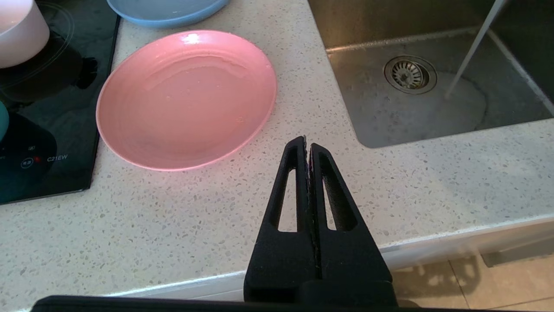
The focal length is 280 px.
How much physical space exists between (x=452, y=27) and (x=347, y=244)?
2.730 ft

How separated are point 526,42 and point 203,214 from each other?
785 millimetres

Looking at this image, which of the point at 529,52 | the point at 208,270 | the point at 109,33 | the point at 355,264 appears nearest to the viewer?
the point at 355,264

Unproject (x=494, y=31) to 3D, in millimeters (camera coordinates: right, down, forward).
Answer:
(540, -317, 697)

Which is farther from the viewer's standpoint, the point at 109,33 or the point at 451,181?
the point at 109,33

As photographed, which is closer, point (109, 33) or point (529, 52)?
point (109, 33)

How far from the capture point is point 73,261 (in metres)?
0.262

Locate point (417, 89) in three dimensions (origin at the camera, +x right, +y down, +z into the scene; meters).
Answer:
(0.316, -0.156, 0.634)

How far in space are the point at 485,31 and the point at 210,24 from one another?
703 millimetres

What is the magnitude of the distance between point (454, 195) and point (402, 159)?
0.198ft

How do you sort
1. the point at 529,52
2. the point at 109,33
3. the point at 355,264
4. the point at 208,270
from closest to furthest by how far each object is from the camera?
the point at 355,264 → the point at 208,270 → the point at 109,33 → the point at 529,52

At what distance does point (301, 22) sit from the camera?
0.416 meters

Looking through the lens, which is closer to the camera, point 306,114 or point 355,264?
point 355,264

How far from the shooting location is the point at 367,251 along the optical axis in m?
0.082

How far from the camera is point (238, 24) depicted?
1.375 feet

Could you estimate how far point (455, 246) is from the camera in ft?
0.973

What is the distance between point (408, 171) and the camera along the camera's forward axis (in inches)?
11.60

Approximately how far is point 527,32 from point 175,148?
2.565ft

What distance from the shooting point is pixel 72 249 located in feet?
0.878

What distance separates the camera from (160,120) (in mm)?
331

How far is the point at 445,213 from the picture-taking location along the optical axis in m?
0.272

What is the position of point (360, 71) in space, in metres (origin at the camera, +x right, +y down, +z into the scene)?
(0.198, -0.208, 0.672)

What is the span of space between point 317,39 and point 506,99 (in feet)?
1.603
